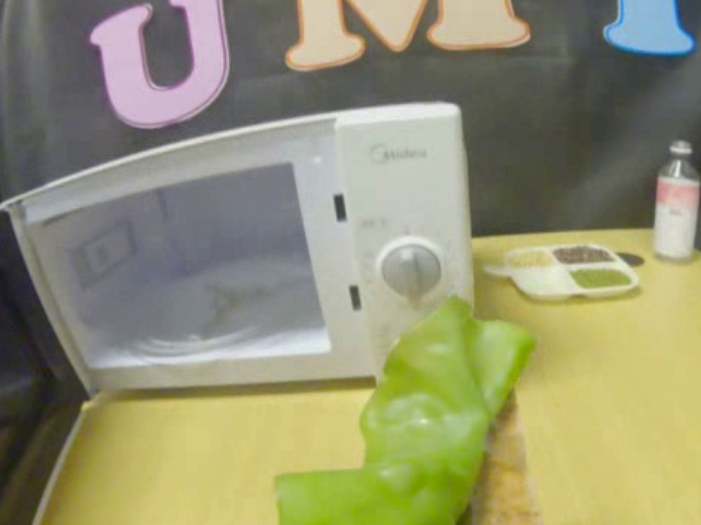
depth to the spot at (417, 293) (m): 0.344
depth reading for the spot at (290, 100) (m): 0.699
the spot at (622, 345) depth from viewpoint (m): 0.411
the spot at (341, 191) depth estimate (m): 0.349
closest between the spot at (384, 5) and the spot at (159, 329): spot at (159, 329)
